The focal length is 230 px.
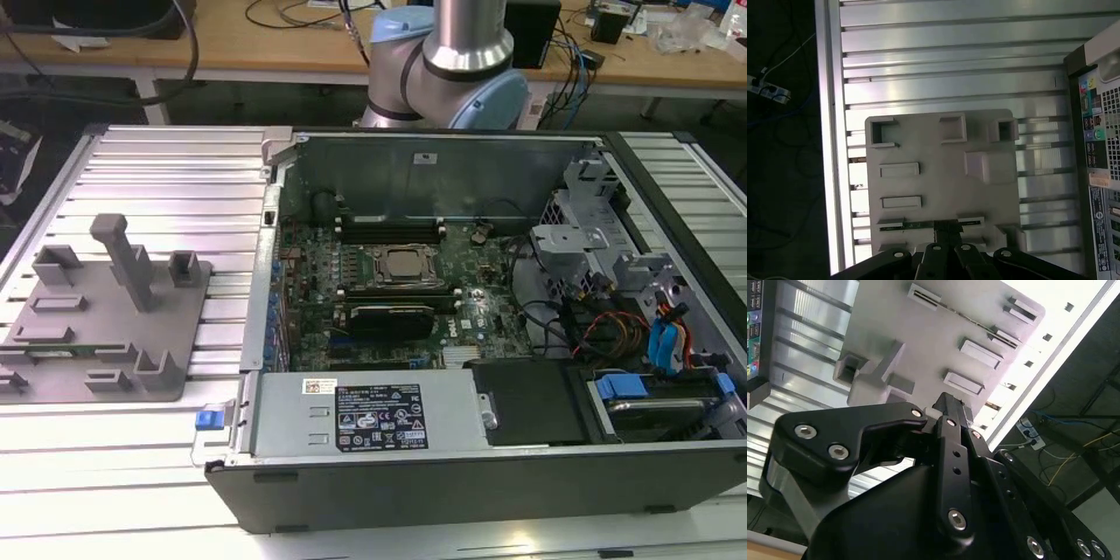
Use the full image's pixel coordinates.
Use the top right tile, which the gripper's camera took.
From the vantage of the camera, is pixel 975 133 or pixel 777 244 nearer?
pixel 975 133

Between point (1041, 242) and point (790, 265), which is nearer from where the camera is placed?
point (1041, 242)

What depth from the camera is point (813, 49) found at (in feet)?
3.863

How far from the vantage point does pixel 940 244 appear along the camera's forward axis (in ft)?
0.396

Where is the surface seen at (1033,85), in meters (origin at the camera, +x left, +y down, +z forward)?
(-0.155, -0.088, 0.350)

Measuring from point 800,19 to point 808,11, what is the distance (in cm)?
5.6

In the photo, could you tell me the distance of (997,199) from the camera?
336 millimetres

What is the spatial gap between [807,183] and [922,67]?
104.6 cm

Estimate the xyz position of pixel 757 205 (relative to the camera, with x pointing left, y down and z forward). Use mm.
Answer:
(866, 308, 1131)

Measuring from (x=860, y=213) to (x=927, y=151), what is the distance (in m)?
0.135

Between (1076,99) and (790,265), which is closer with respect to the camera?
(1076,99)

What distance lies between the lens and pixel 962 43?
0.351 m

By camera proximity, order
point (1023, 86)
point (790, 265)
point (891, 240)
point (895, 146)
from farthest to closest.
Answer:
point (790, 265), point (1023, 86), point (891, 240), point (895, 146)

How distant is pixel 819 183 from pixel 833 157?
922 millimetres

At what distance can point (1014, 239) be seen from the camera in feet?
1.022

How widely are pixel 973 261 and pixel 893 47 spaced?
1.064ft

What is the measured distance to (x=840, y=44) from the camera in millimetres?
345

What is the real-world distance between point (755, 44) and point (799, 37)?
221 mm

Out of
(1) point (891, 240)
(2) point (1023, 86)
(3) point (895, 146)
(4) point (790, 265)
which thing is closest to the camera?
(3) point (895, 146)

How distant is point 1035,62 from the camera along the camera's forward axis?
351 mm

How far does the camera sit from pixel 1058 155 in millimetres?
346

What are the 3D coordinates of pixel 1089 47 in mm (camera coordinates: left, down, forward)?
(-198, -122, 288)

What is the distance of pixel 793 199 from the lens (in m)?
1.137
